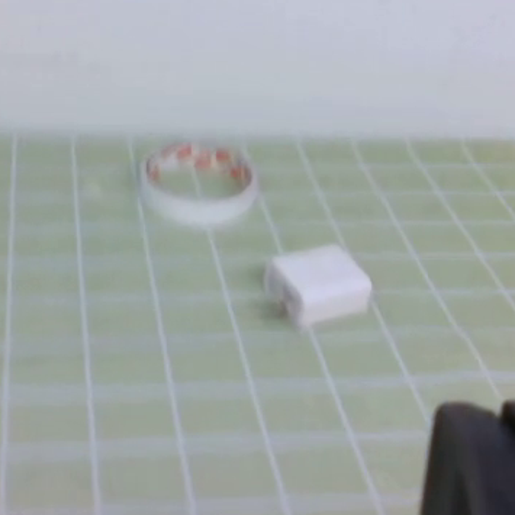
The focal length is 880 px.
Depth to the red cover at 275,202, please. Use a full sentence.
I can't tell, because I don't see any red cover.
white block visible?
Yes
